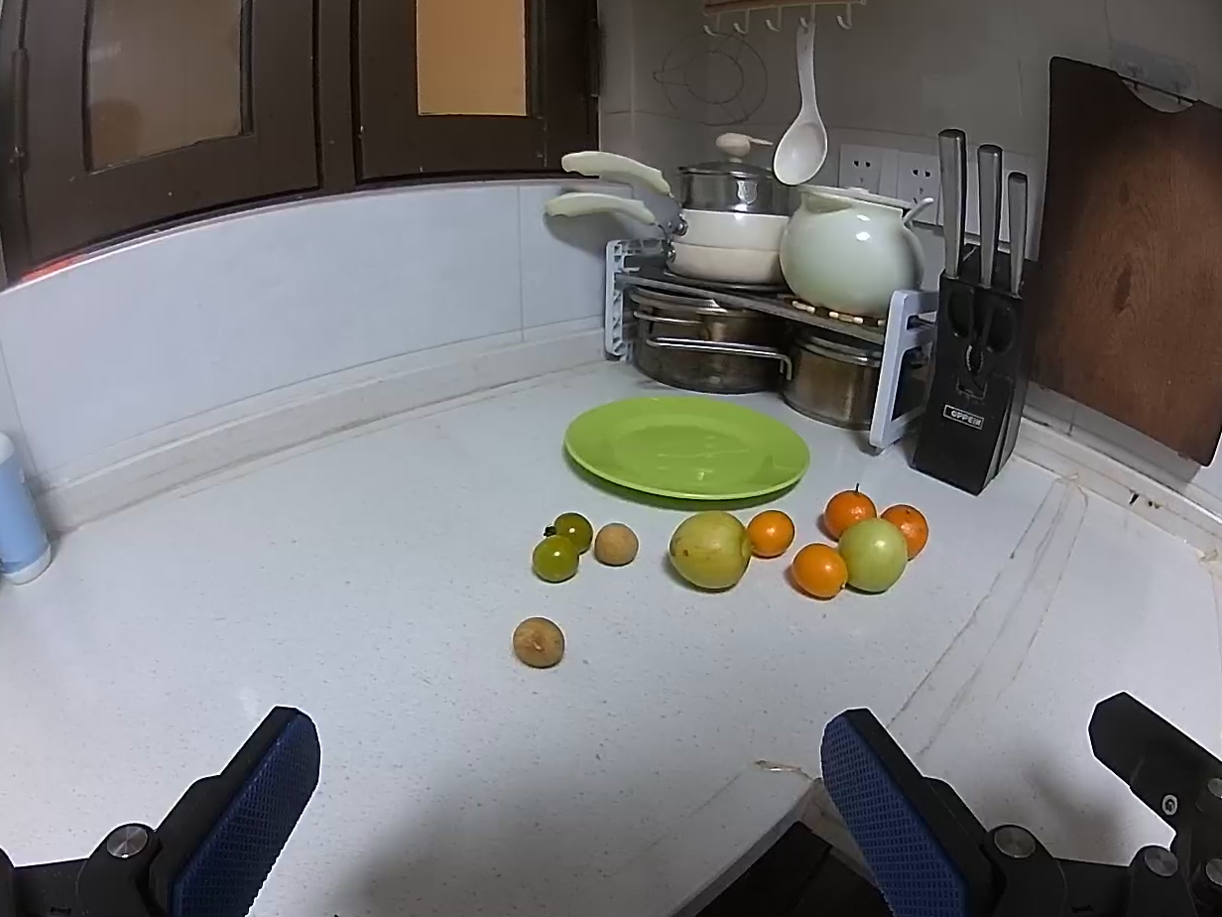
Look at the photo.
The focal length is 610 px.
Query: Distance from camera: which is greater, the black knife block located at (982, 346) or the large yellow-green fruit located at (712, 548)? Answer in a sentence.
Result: Between the black knife block located at (982, 346) and the large yellow-green fruit located at (712, 548), the greater distance from the camera belongs to the black knife block.
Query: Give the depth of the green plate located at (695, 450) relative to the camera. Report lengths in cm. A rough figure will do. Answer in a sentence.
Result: From the viewpoint of this photo, the green plate located at (695, 450) is 56 centimeters away.
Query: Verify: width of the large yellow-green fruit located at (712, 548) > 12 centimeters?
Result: No
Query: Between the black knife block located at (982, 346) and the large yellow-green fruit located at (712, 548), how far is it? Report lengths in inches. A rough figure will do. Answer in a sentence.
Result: The large yellow-green fruit located at (712, 548) and the black knife block located at (982, 346) sit about 13 inches from each other.
